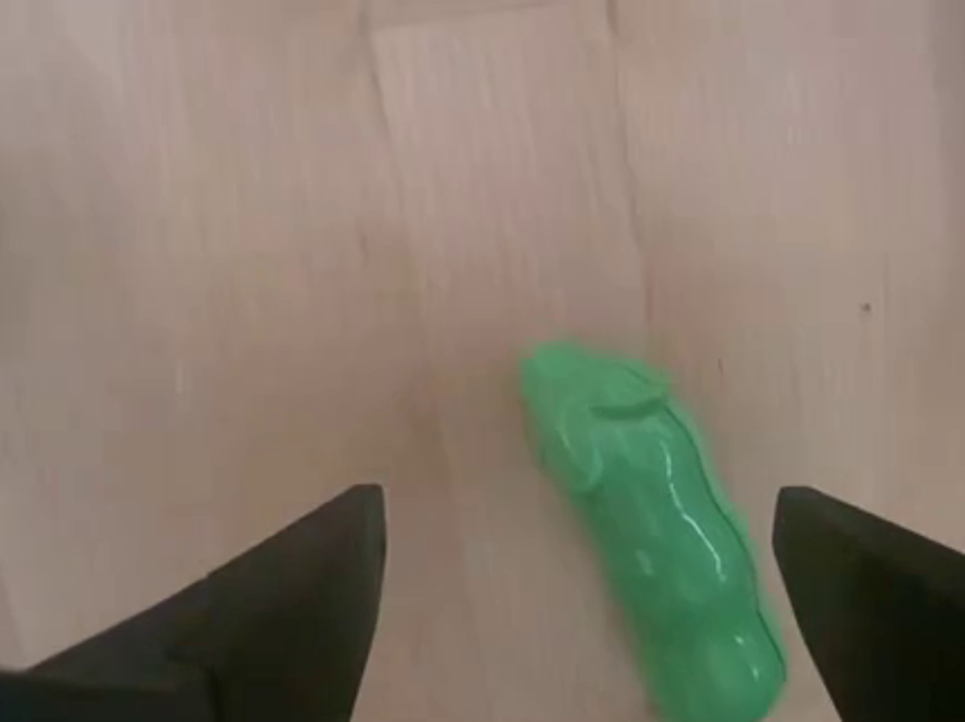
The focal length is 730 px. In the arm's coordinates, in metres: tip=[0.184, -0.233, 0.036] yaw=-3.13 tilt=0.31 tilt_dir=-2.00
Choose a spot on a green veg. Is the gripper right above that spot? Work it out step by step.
Green veg: pixel (654, 539)
Spot straight below the gripper: (521, 475)
Error right in the picture: about 0.019 m
Error up in the picture: about -0.007 m
Picture right, in the arm's axes = (cos(yaw), sin(yaw)) = (cos(-3.13), sin(-3.13)) = (-1.000, -0.012)
Picture up, in the arm's axes = (-sin(yaw), cos(yaw)) = (0.012, -1.000)
Move = error right * picture right + error up * picture up = 0.019 * (-1.000, -0.012) + (-0.007) * (0.012, -1.000) = (-0.019, 0.007) m
Goal = tip + move = (0.184, -0.233) + (-0.019, 0.007) = (0.165, -0.226) m
Length of the move = sqrt((-0.019)^2 + 0.007^2) = 0.02025 m
Lined up (within 0.02 m)? 0.02025 >= 0.02, so no
